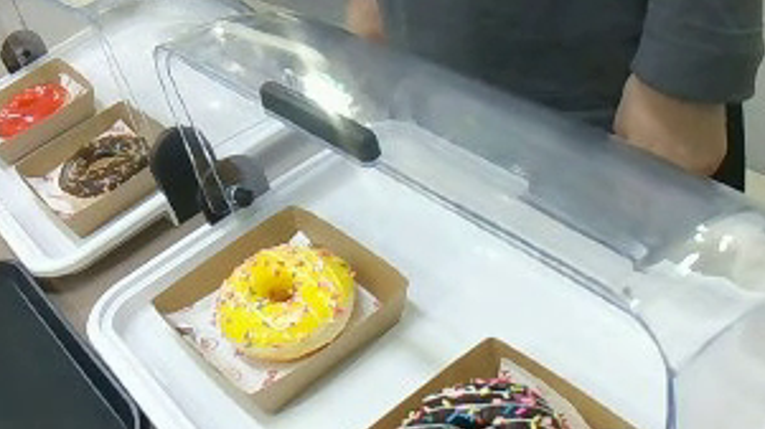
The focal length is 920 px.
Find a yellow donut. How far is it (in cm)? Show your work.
Position in the image: (288, 298)
Endpoints: (219, 303), (354, 303)
Apparent size = 354 − 219 = 135 px
True size ≈ 9.1 cm
Depth = focal length × true size ÷ apparent size = 920 × 9.1 ÷ 135 = 62.0 cm
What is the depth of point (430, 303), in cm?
59.7
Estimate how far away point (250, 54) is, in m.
0.496
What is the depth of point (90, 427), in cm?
60.5
